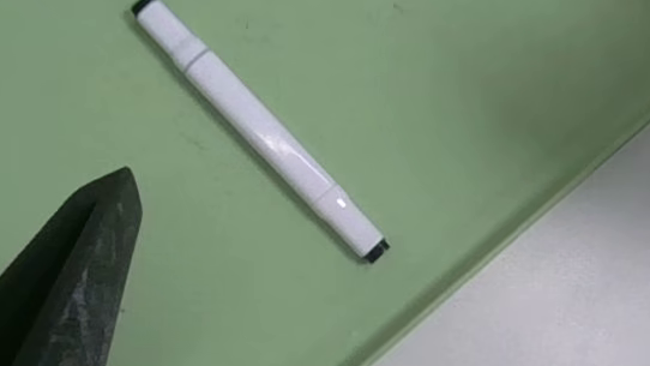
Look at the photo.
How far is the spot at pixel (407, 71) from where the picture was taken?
It's about 358 mm away.
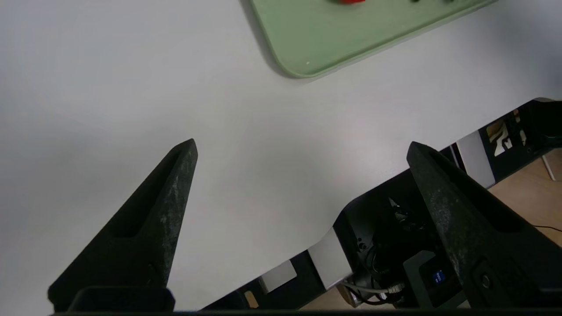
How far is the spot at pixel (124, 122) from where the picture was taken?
It's about 256 mm away.
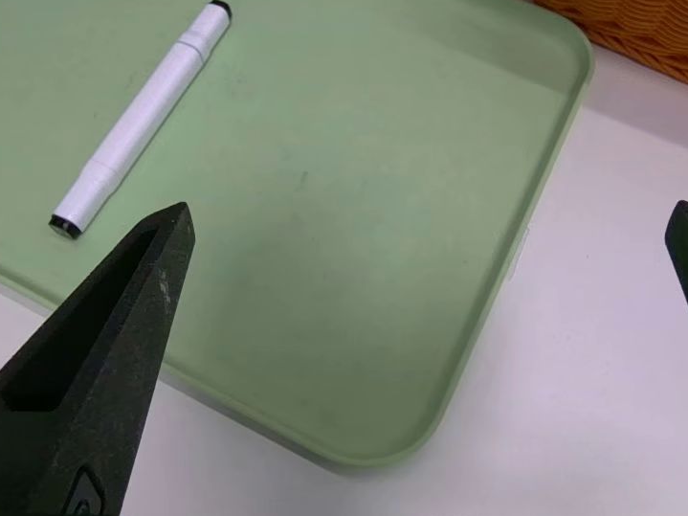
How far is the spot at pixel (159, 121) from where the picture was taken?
It's about 317 mm away.
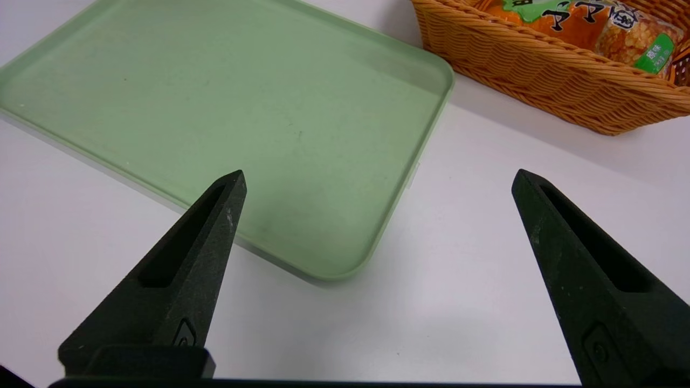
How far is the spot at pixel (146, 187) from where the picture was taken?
It's about 289 mm away.
